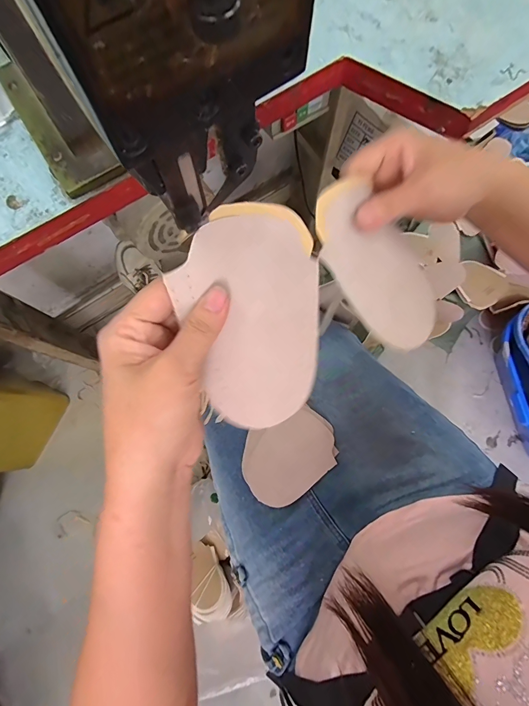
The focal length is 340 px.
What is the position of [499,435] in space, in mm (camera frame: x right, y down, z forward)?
(691, 244, 995)

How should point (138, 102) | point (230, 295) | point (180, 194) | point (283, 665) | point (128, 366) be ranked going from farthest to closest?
point (283, 665) > point (230, 295) > point (128, 366) > point (180, 194) > point (138, 102)

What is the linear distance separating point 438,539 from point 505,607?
0.433 feet

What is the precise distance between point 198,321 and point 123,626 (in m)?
0.174

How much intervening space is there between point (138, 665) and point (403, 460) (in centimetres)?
33.7

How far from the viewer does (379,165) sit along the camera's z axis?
241 millimetres

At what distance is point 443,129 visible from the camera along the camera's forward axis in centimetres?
40.1

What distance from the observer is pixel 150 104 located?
97 mm

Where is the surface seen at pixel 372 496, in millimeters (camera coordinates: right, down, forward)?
(133, 176, 414)

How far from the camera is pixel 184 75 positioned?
0.310ft

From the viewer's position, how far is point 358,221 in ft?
0.768

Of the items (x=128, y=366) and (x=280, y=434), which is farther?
(x=280, y=434)

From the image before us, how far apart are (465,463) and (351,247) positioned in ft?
1.102

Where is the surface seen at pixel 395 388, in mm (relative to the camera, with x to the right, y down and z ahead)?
(181, 48, 467)

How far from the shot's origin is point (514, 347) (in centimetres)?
86.8

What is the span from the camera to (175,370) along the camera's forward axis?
164 millimetres

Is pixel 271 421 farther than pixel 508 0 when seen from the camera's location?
No

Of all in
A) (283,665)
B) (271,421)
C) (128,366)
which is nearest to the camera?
(128,366)

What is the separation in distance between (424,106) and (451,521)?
457 mm

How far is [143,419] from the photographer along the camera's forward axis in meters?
0.160

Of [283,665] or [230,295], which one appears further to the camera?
[283,665]

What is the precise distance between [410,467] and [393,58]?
48.2 cm

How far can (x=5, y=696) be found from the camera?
87.9 centimetres
